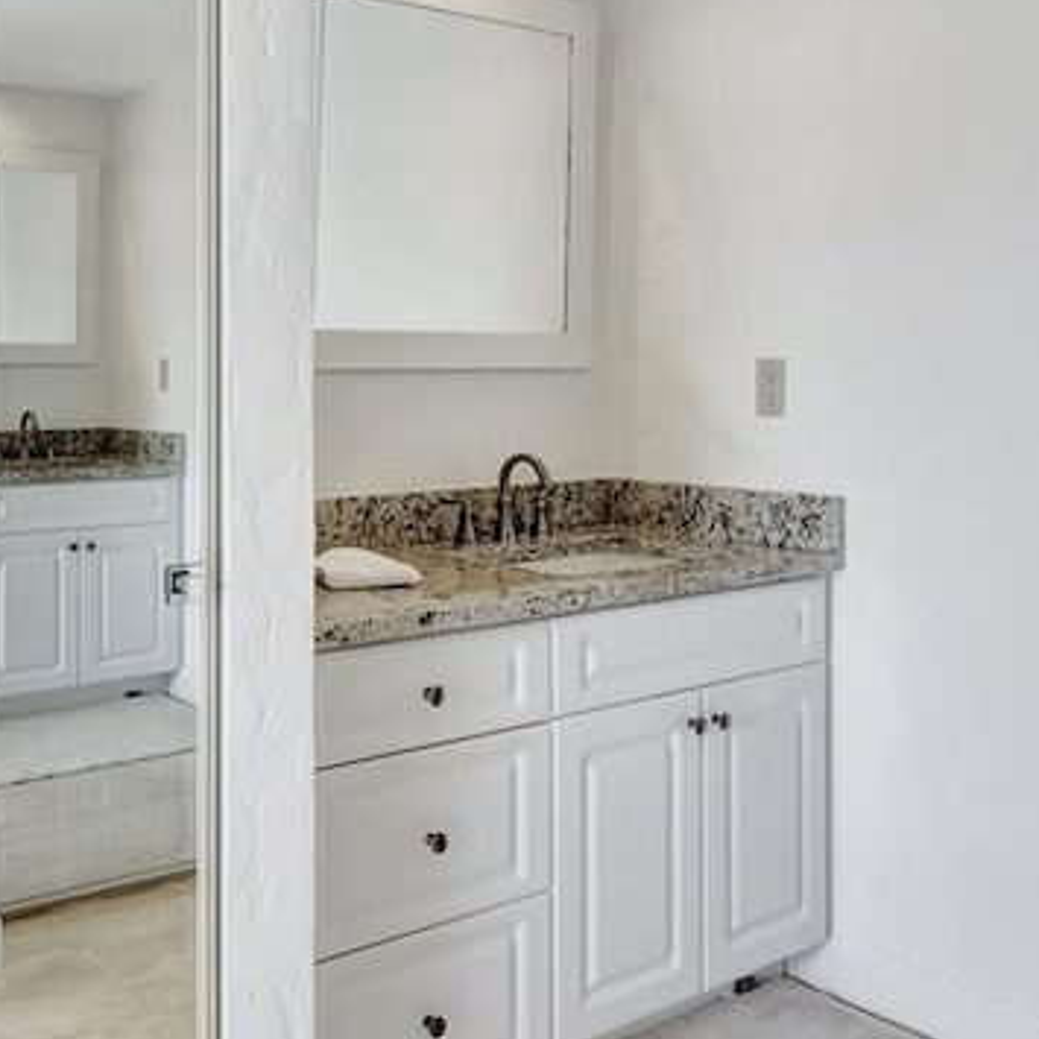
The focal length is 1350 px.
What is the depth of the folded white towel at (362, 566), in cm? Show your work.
Opposite edges: (316, 577), (422, 574)
Real size ≈ 18.2 cm
Size in pixels = sqrt((422 - 316)^2 + (577 - 574)^2) = 106 px
Depth = focal length * real size / size in pixels = 1350 * 18.2 / 106 = 231.8 cm
